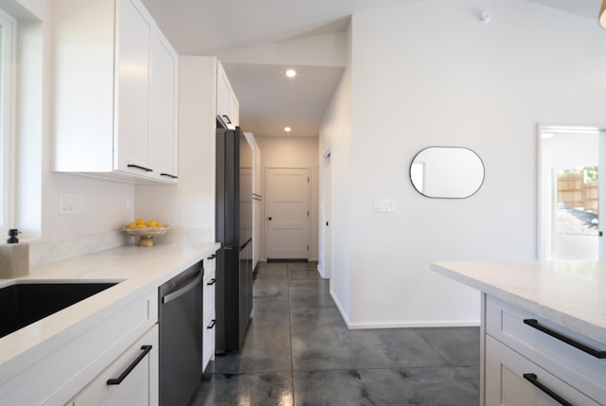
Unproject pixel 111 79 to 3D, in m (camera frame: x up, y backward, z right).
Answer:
(0.58, -1.33, -0.90)

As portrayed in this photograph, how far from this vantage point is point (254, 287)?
153 inches

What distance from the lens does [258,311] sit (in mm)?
2967

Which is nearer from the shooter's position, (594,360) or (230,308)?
(594,360)

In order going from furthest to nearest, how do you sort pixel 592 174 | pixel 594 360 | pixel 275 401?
pixel 592 174, pixel 275 401, pixel 594 360

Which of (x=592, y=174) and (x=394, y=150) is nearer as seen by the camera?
(x=394, y=150)

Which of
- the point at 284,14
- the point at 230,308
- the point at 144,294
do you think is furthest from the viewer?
the point at 284,14

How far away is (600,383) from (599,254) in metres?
3.33

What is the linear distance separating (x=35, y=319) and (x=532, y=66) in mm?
4059

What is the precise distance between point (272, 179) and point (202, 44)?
3.10 m

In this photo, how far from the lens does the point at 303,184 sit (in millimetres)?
5719

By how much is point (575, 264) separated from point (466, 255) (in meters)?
1.40

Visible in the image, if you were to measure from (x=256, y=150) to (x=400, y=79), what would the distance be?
2.75m

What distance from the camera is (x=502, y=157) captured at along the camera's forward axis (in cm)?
272

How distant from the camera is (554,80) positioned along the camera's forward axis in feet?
9.05

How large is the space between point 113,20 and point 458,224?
294 cm

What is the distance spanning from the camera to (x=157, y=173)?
1.73m

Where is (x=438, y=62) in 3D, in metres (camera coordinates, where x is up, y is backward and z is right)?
(1.33, -2.66, 1.29)

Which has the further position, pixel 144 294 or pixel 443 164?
pixel 443 164

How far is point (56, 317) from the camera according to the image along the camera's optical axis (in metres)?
0.68

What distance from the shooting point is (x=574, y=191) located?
460cm

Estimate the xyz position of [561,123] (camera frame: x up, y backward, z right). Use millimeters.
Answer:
(779, -2754, 2528)

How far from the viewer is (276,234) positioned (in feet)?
18.7
